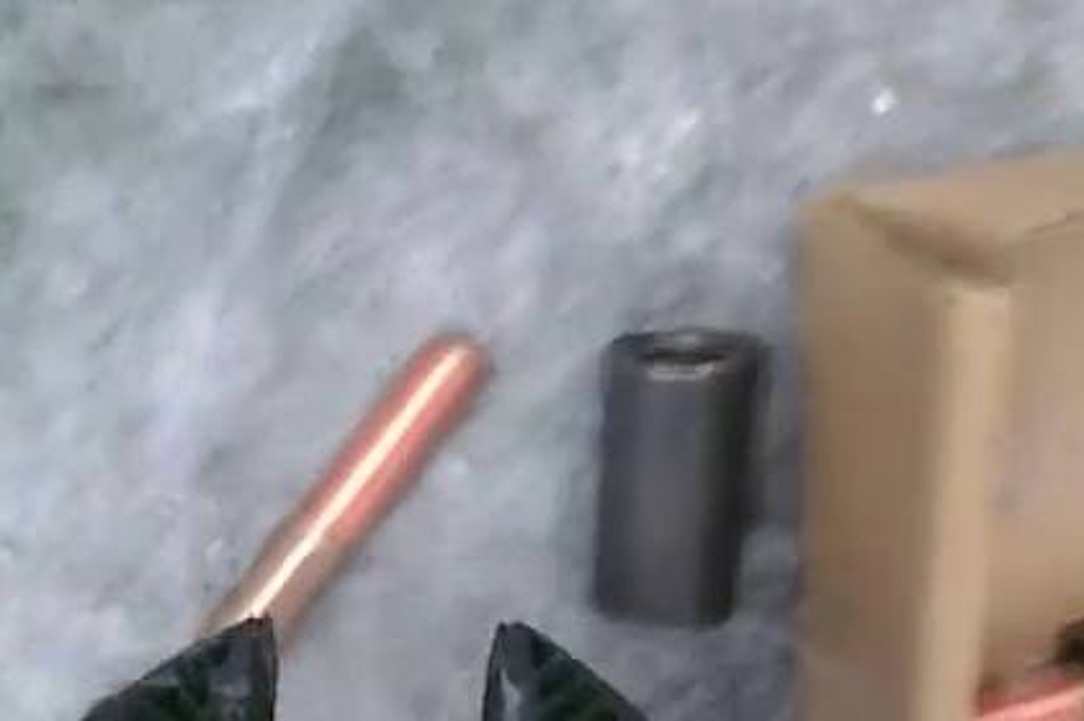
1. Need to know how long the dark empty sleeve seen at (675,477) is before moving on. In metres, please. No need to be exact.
about 0.04 metres
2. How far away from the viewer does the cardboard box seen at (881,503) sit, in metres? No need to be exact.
about 0.12 metres
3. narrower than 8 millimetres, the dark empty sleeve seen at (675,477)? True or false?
false
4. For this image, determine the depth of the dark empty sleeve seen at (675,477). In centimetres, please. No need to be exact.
about 13 centimetres
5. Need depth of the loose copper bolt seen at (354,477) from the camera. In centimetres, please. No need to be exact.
about 14 centimetres
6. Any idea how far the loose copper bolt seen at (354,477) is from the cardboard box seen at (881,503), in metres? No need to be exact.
about 0.06 metres
